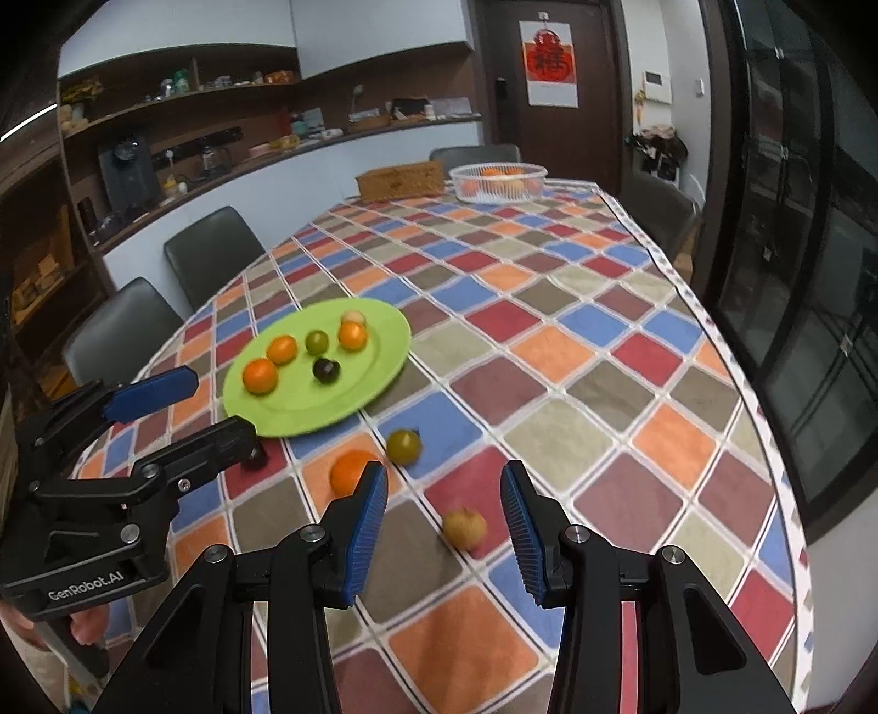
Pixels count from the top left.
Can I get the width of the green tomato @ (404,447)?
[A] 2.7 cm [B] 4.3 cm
A

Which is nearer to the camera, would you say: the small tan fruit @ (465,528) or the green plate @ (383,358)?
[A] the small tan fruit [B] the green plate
A

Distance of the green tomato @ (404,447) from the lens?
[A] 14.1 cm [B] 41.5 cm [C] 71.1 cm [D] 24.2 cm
D

